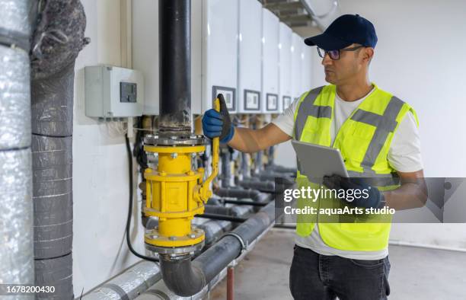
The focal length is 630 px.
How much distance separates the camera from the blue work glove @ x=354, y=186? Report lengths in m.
2.218 m.
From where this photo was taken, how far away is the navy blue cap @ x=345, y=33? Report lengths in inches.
94.0 in.
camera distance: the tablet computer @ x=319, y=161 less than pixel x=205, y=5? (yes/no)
Yes.
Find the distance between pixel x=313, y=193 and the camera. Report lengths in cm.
247.4 cm.
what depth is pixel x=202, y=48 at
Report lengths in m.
2.820 m.
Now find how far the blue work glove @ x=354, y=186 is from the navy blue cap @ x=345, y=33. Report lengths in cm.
58.8 cm.
